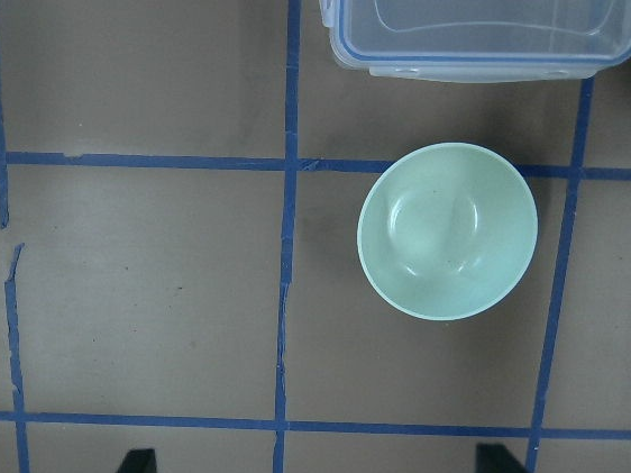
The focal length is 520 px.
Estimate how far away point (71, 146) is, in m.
0.437
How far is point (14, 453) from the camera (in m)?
0.497
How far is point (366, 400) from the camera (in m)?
0.482
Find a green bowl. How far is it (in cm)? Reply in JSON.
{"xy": [447, 229], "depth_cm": 44.0}
